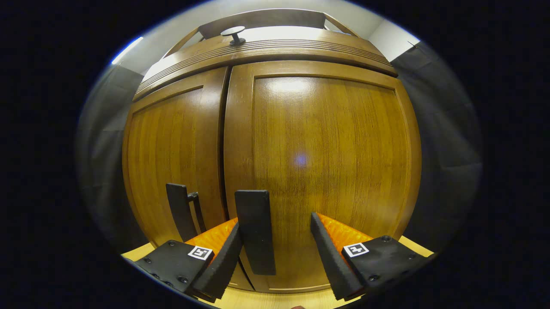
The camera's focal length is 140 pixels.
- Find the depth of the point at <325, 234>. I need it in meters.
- ~0.081 m
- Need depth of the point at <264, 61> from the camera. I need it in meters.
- ~0.125 m
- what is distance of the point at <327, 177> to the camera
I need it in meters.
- ~0.118 m
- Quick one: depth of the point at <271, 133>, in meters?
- ~0.121 m
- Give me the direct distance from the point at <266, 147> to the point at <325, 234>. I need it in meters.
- ~0.096 m
